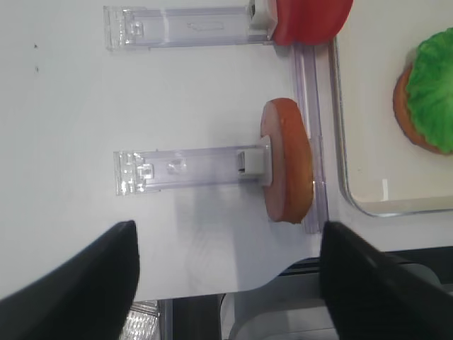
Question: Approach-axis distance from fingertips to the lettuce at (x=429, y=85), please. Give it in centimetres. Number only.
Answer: 20.9

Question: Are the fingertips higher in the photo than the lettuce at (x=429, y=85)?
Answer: no

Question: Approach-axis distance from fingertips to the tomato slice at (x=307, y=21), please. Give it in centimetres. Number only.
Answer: 18.3

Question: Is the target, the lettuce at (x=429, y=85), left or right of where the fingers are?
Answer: right

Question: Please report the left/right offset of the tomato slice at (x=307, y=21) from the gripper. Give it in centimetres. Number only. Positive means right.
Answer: +6.2

